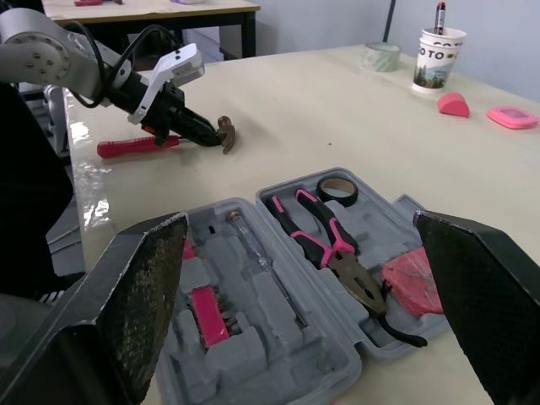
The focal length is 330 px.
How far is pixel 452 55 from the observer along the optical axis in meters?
0.550

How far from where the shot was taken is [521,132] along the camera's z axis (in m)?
0.502

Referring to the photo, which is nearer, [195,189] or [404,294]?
[404,294]

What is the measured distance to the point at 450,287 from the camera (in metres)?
0.082

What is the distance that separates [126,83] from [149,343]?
374 millimetres

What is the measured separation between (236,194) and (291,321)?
0.547 ft

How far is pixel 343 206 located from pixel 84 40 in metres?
0.327

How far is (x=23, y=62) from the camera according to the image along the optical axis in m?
0.312

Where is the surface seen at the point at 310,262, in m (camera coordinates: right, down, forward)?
(0.034, 0.049, 0.273)

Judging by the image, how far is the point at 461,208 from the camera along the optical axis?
0.350 metres

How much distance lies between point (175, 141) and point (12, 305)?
25.8 centimetres

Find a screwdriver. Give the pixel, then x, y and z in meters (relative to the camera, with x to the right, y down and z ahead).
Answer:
(245, 233), at (-0.022, 0.028, 0.305)

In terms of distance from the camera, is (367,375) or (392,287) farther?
(392,287)

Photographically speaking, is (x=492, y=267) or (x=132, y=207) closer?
(x=492, y=267)

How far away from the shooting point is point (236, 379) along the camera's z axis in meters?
0.211

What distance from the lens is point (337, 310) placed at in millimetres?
239

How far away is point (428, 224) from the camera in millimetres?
94

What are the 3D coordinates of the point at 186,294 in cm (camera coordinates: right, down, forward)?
(-6.4, 7.0, 25.4)
